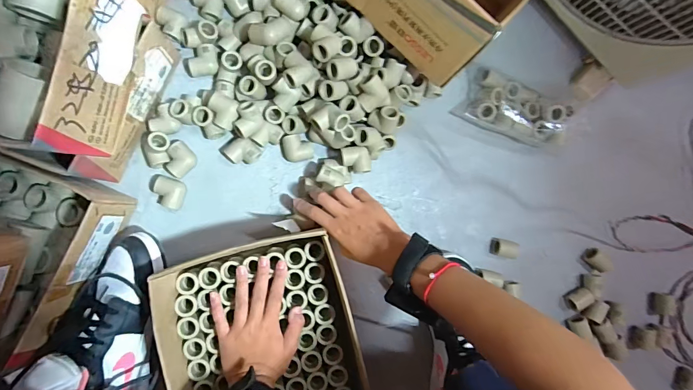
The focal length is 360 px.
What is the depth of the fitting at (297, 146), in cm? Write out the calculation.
Edge pixels: (281, 147), (313, 148)
Physical size ≈ 5.0 cm
Apparent size = √((313 - 281)² + (148 - 147)²) = 32 px
Depth = focal length · physical size / apparent size = 360 · 5.0 / 32 = 56.2 cm
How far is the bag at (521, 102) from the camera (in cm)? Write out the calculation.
Edge pixels: (467, 89), (564, 132)
Physical size ≈ 17.2 cm
Apparent size = √((564 - 467)² + (132 - 89)²) = 106 px
Depth = focal length · physical size / apparent size = 360 · 17.2 / 106 = 58.4 cm
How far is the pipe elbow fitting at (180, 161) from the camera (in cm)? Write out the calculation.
Edge pixels: (168, 146), (190, 170)
Physical size ≈ 4.7 cm
Apparent size = √((190 - 168)² + (170 - 146)²) = 33 px
Depth = focal length · physical size / apparent size = 360 · 4.7 / 33 = 51.3 cm
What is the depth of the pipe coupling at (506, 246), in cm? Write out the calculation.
Edge pixels: (489, 245), (519, 251)
Physical size ≈ 5.1 cm
Apparent size = √((519 - 489)² + (251 - 245)²) = 31 px
Depth = focal length · physical size / apparent size = 360 · 5.1 / 31 = 59.2 cm
